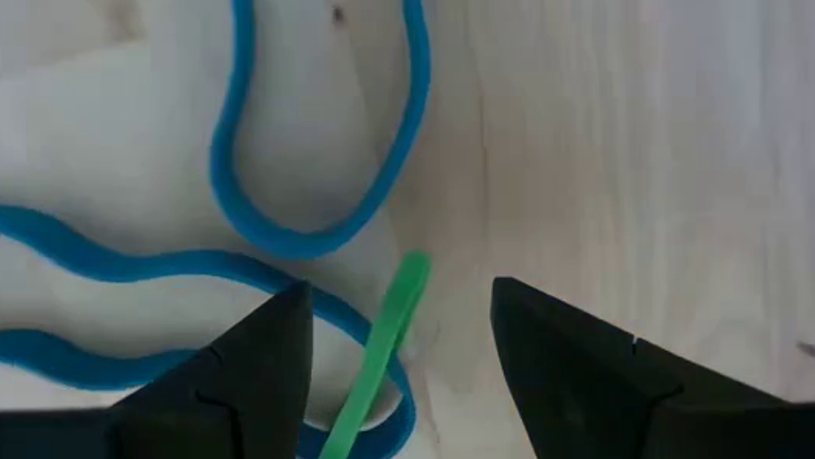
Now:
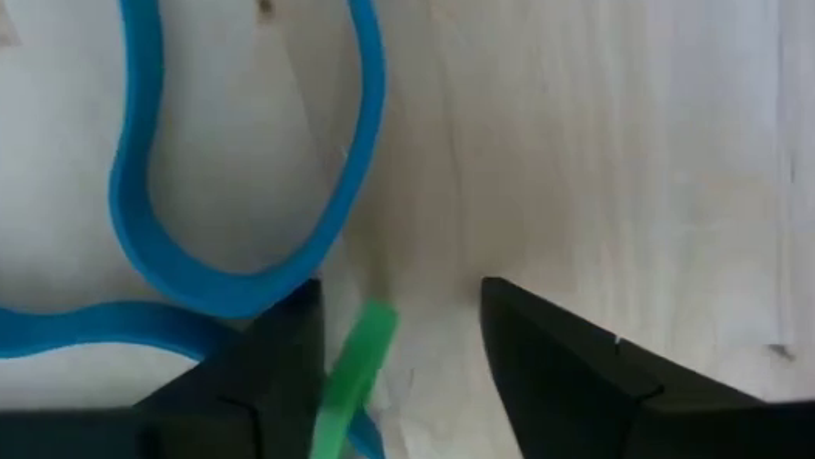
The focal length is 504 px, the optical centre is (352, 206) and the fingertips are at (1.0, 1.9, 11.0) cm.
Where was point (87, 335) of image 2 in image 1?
[180, 272]
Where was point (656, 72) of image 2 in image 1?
[653, 77]
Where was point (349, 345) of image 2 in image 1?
[394, 284]
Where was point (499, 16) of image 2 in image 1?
[523, 26]
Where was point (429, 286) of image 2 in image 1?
[456, 252]
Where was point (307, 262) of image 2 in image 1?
[351, 229]
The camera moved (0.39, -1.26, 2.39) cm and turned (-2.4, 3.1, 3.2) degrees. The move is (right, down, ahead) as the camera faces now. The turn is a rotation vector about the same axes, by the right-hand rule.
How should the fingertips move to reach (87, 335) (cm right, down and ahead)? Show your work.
In image 1: (180, 272)
Lens distortion: small
Without the rotation = (180, 272) rotated by (2.4, -3.1, -3.2) degrees = (153, 262)
Parallax in y = 262 - 335 = -73 px
Pixels from centre = 262 - 206 = 56 px
Depth = (focal length · move down - pixels from centre · move ahead) / parallax = (504 · (-1.26) - 56 · 2.39) / (-73) = (-635.04 - 133.84) / (-73) = -768.88 / (-73) = 10.5 cm
Right of the camera = (x - centre x) · depth / focal length = (87 - 352) · 10.5 / 504 = -5.5 cm
Down from the camera = (y - centre y) · depth / focal length = (335 - 206) · 10.5 / 504 = 2.7 cm
Offset = (right, down, depth) - fingertips = (-5.5, 2.7, 10.5) - (1.0, 1.9, 11.0) = (-6.5, 0.8, -0.5) cm
Between the fingers? no
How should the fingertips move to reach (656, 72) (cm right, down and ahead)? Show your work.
In image 1: (653, 77)
Lens distortion: small
Without the rotation = (653, 77) rotated by (2.4, -3.1, -3.2) degrees = (612, 43)
Parallax in x = 612 - 656 = -44 px
Pixels from centre = 612 - 352 = 260 px
Depth = (focal length · move right - pixels from centre · move ahead) / parallax = (504 · 0.39 - 260 · 2.39) / (-44) = (196.56 - 621.4) / (-44) = -424.84 / (-44) = 9.7 cm
Right of the camera = (x - centre x) · depth / focal length = (656 - 352) · 9.7 / 504 = 5.9 cm
Down from the camera = (y - centre y) · depth / focal length = (72 - 206) · 9.7 / 504 = -2.6 cm
Offset = (right, down, depth) - fingertips = (5.9, -2.6, 9.7) - (1.0, 1.9, 11.0) = (4.9, -4.5, -1.3) cm
Between the fingers? no
